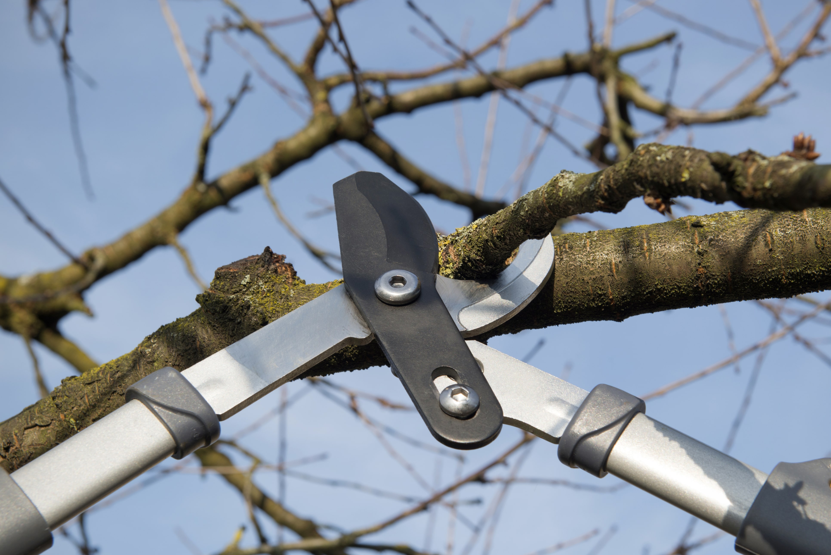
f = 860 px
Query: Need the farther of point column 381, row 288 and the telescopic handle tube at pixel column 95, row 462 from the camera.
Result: Point column 381, row 288 sits farther back.
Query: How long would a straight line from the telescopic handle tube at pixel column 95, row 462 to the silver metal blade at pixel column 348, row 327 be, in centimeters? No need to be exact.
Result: Approximately 15 centimetres.
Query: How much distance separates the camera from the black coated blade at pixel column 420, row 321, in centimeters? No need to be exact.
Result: Around 49 centimetres.
